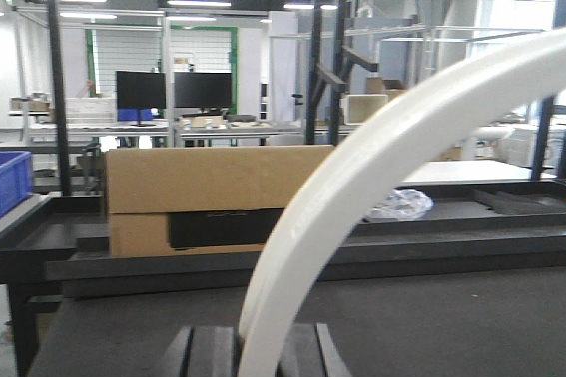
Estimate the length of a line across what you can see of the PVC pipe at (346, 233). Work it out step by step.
Physical size ≈ 7.3 cm
Opposite edges: (243, 346), (528, 37)
Size in the image = √((528 − 243)² + (346 − 37)²) = 420 px
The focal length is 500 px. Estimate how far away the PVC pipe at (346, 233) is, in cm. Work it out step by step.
Distance = focal length × physical size ÷ size in the image = 500 × 7.3 ÷ 420 = 8.7 cm
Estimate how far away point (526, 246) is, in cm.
107.8
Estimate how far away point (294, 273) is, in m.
0.082
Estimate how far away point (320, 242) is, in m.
0.082
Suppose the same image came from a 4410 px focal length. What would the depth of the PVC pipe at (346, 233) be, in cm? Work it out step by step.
Distance = focal length × physical size ÷ size in the image = 4410 × 7.3 ÷ 420 = 76.7 cm
